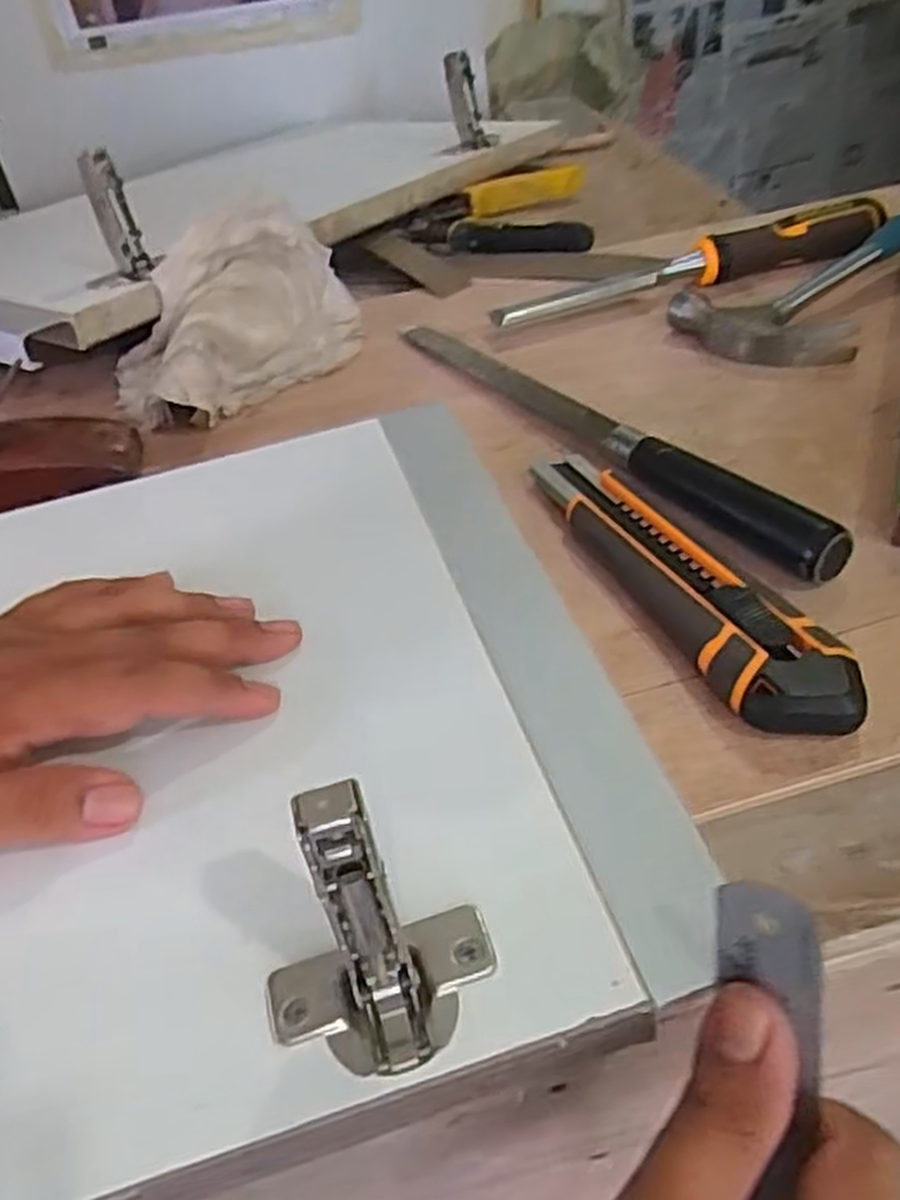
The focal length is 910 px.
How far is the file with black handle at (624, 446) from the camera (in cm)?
45.9
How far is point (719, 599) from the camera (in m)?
0.360
